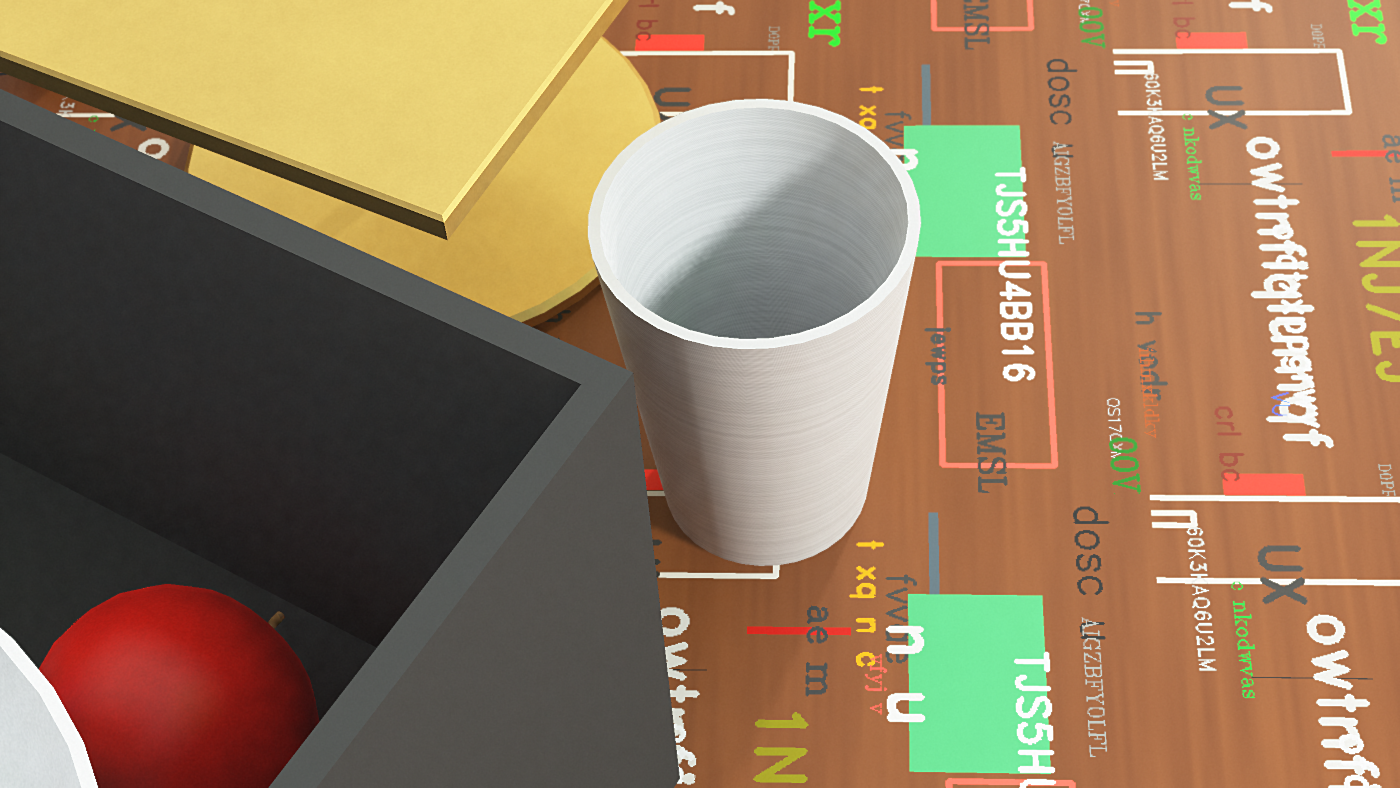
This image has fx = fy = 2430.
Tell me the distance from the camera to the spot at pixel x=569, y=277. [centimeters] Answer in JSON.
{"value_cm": 71.9}
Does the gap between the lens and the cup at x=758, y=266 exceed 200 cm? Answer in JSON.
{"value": false}
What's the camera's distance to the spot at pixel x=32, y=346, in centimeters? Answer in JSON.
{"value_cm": 62.6}
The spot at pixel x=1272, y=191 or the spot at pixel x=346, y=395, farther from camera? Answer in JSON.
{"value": "spot at pixel x=1272, y=191"}
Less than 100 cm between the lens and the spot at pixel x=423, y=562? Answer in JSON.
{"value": true}
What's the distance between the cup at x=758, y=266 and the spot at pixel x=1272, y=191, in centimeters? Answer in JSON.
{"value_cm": 18.0}
